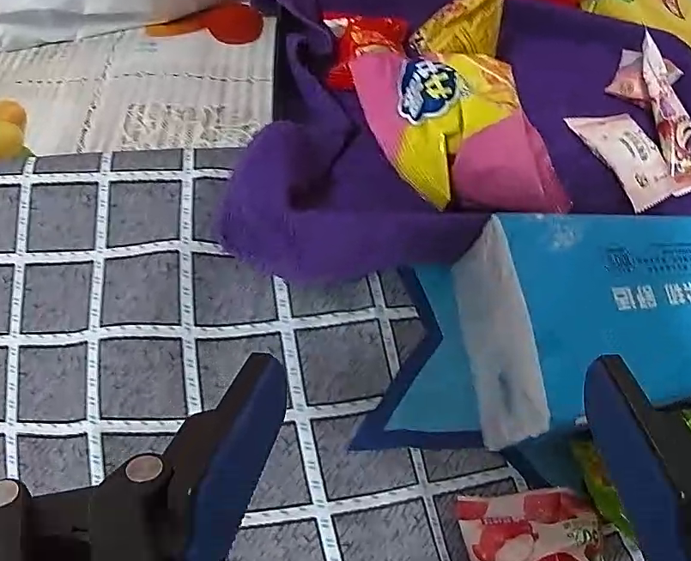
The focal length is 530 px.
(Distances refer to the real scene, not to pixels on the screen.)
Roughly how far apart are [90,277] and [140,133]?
91mm

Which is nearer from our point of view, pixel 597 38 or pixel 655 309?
pixel 655 309

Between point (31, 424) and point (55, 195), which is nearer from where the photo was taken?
point (31, 424)

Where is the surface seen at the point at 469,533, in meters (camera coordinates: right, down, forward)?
(0.044, 0.099, 0.185)

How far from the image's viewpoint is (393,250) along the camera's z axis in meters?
0.219

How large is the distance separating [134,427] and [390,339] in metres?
0.115

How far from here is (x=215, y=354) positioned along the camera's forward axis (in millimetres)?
215

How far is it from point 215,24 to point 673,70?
0.348 metres

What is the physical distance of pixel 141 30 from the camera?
307 mm

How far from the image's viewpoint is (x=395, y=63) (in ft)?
0.807

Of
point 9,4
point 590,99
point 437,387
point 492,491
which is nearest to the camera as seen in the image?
point 492,491

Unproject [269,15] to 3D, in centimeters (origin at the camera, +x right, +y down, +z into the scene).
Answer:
(-5.8, -17.9, 33.0)

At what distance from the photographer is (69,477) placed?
180 millimetres

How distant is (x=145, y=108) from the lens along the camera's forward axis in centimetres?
27.6

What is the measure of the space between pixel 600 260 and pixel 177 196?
0.189 m

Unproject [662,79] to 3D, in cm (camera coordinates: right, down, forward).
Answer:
(21.3, -13.6, 29.4)

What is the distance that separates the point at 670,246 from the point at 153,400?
0.746ft

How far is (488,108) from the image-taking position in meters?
0.216

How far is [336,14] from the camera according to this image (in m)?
0.313

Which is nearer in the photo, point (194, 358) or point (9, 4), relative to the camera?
point (194, 358)

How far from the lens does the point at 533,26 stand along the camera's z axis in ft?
1.119

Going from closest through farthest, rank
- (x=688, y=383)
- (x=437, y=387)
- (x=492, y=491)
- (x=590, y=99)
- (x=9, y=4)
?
(x=688, y=383), (x=492, y=491), (x=437, y=387), (x=9, y=4), (x=590, y=99)
